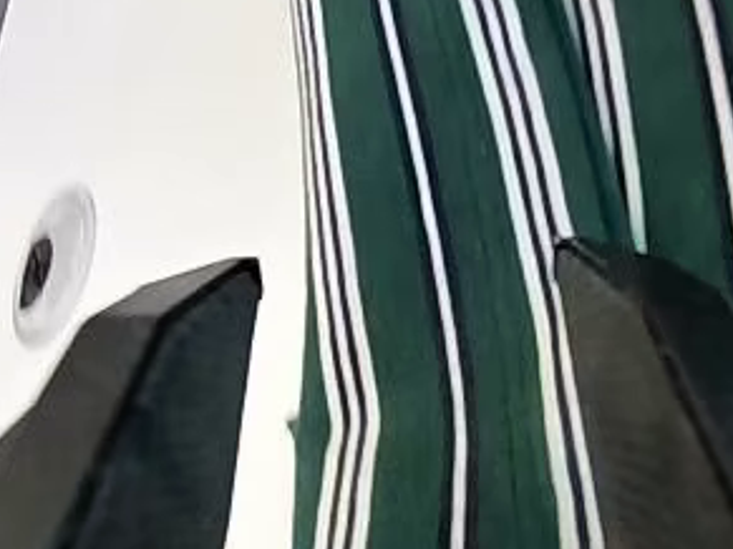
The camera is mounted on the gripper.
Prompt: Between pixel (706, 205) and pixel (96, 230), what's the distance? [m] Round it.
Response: 0.25 meters

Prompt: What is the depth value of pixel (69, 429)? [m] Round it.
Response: 0.06 meters

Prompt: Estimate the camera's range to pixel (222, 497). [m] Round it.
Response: 0.08 meters

